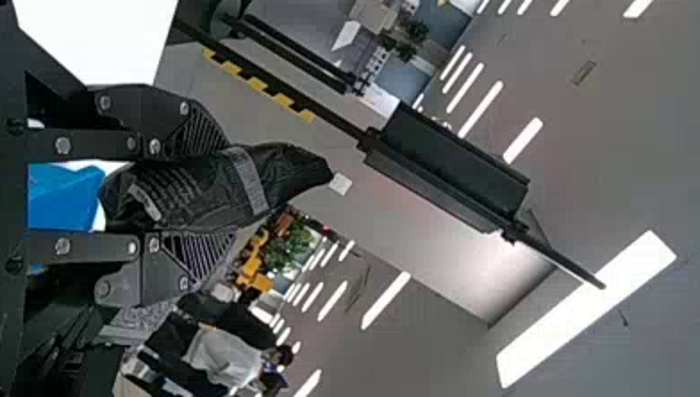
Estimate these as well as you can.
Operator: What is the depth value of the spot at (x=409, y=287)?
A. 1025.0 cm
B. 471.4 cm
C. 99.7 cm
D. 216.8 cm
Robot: B. 471.4 cm
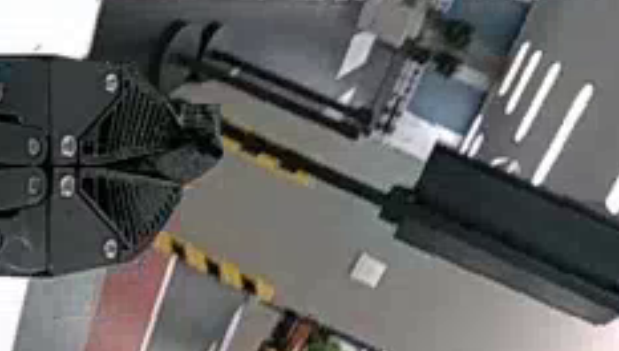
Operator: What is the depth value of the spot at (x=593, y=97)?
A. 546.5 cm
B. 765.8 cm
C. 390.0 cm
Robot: A. 546.5 cm
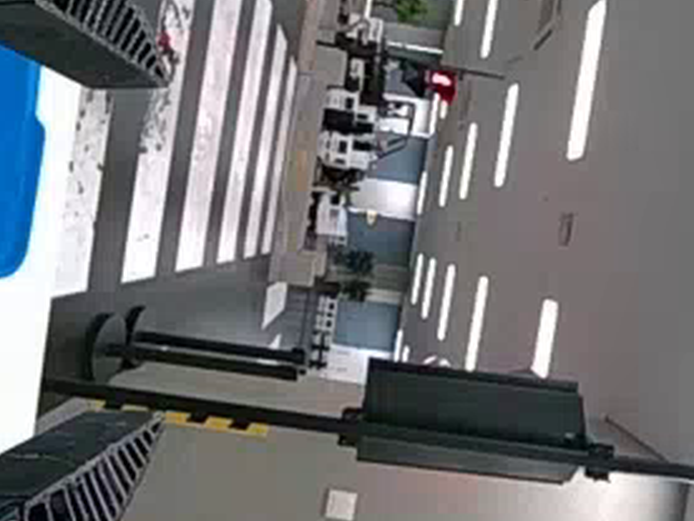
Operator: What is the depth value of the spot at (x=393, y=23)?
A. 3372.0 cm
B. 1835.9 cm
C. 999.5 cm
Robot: C. 999.5 cm
